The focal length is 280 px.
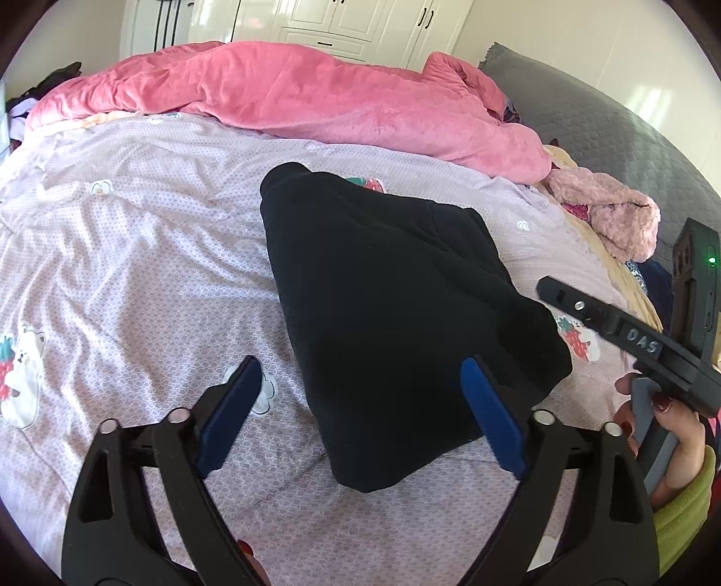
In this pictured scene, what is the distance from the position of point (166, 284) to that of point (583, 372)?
41.7 cm

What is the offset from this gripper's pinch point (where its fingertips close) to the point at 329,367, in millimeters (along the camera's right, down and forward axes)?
(-15, 6, 6)

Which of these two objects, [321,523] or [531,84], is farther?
[531,84]

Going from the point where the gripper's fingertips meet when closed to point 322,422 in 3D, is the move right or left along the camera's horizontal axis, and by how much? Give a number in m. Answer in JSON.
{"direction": "left", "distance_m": 0.019}

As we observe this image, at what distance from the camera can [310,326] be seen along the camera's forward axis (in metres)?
0.150

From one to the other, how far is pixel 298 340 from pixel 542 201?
0.606m

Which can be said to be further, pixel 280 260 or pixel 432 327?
pixel 280 260

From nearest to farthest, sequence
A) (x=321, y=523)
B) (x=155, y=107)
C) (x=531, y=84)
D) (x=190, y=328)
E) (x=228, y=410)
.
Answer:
(x=228, y=410)
(x=321, y=523)
(x=190, y=328)
(x=155, y=107)
(x=531, y=84)

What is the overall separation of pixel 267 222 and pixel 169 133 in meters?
0.275

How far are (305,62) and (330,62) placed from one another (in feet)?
0.147

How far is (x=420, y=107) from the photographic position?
0.349 m

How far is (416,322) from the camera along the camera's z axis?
0.149 meters

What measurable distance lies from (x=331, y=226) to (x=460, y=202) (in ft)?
0.802

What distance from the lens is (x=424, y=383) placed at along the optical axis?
132 mm

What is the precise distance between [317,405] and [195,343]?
9.5 centimetres

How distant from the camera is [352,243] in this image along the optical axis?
0.586ft

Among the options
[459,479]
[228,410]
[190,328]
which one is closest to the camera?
[228,410]

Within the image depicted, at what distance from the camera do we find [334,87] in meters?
0.327

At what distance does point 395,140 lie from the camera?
37.1 cm

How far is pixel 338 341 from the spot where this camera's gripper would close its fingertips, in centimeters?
1.7

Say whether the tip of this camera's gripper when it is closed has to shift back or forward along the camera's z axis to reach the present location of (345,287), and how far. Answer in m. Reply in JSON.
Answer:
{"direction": "forward", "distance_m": 0.028}

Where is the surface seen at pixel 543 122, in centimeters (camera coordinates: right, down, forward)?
(100.3, -90.1, 106.8)

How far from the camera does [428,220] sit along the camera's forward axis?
24.4cm

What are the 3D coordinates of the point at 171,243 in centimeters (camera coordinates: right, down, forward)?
(-16.0, -3.7, 19.3)

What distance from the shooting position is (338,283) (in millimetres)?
160

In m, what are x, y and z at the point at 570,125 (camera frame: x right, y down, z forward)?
(1.085, -0.833, 0.933)

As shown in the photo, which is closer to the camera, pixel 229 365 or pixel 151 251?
pixel 229 365
